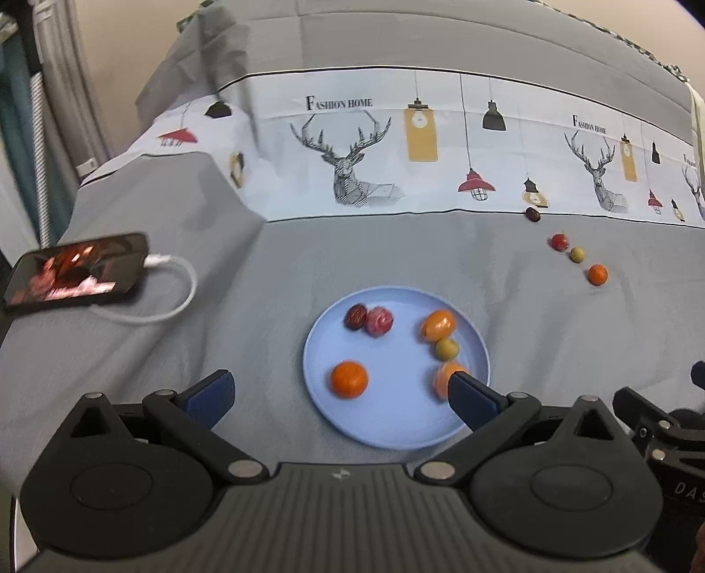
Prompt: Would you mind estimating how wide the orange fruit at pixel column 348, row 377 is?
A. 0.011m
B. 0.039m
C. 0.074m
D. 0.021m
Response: B

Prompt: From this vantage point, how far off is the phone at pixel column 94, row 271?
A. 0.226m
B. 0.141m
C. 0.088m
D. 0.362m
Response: A

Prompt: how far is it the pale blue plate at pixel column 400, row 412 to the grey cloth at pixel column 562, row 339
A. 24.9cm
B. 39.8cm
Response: A

